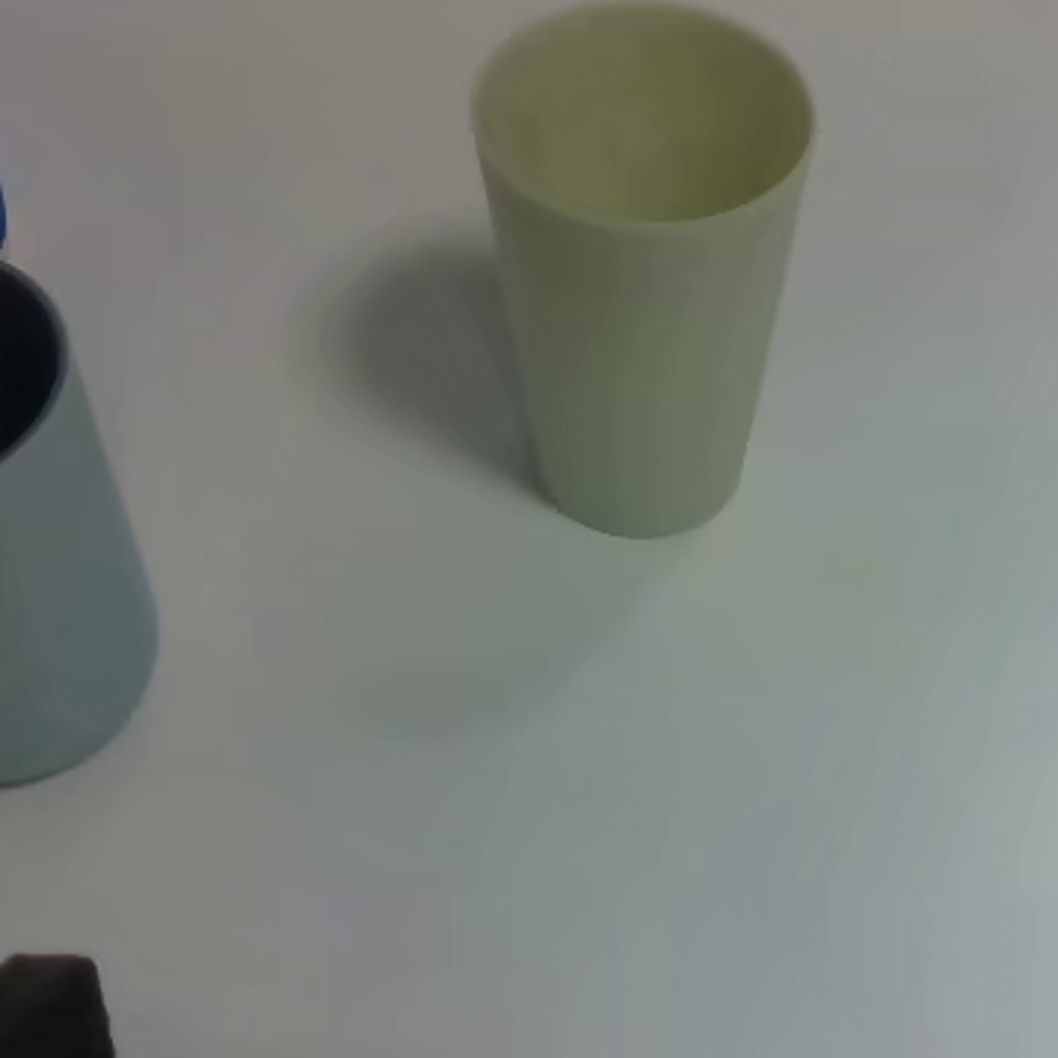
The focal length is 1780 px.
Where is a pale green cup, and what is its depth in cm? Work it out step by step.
Pixel: (647, 134)
Edge pixels: (644, 4), (644, 534)
Size in the image = 534 − 4 = 530 px
Actual size ≈ 12.1 cm
Depth = focal length × actual size / size in the image = 1780 × 12.1 / 530 = 40.6 cm
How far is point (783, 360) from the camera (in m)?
0.485
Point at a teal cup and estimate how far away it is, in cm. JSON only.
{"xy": [1, 609], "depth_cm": 34.1}
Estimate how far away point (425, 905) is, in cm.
37.7
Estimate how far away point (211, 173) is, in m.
0.510
